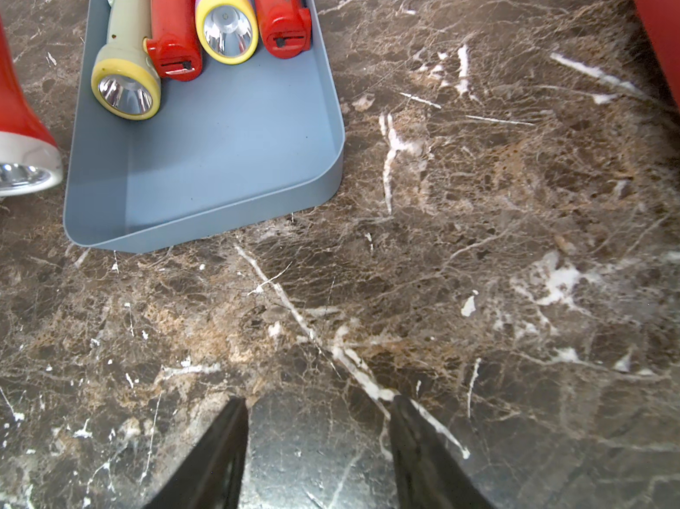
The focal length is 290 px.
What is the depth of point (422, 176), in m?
0.188
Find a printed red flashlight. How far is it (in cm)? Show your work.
Position in the image: (285, 24)
Endpoints: (258, 25), (310, 16)
Size in the image = √((310 − 258)² + (25 − 16)²) = 53 px
Physical size ≈ 3.8 cm
Distance = focal length × physical size / size in the image = 290 × 3.8 / 53 = 20.8 cm
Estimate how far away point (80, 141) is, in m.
0.208
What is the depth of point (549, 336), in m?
0.150
